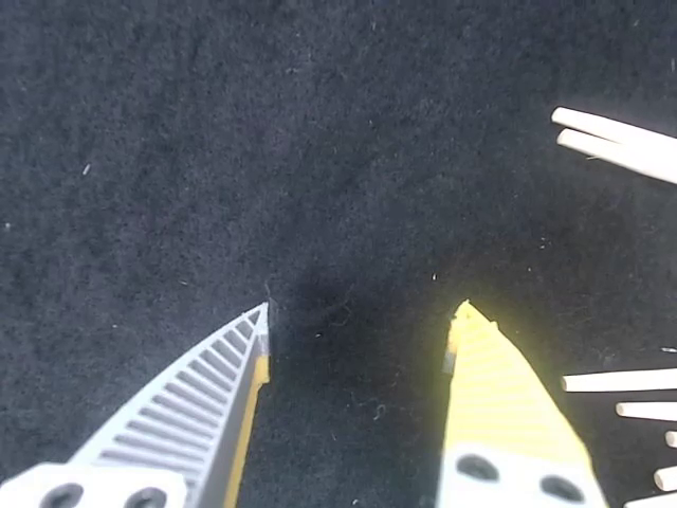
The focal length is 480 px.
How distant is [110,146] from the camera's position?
0.419ft

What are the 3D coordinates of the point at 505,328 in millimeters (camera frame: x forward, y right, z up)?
(136, 50, -23)

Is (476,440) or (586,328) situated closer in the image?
(476,440)

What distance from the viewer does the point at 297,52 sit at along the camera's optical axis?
126mm

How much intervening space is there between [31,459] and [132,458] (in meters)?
0.081

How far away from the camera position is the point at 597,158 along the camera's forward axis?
0.431 ft

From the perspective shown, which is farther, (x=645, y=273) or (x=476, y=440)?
(x=645, y=273)

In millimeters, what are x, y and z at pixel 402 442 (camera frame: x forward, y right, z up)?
(137, 22, -56)

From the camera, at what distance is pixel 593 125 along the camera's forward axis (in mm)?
130

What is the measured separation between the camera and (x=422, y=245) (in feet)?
0.434

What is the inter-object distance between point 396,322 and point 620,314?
0.207 ft

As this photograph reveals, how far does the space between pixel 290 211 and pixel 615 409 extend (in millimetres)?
108

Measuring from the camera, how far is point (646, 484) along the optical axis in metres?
0.141

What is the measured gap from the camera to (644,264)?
0.134 m

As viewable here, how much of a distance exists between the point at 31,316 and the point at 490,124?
0.443 feet

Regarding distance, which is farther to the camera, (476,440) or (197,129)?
(197,129)

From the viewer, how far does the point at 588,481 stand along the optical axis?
0.071 m

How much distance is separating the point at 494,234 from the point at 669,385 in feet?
0.221

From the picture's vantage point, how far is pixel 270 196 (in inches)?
5.11

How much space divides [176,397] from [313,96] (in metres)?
0.081

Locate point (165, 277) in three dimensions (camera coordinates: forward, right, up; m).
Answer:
(0.131, -0.044, -0.008)
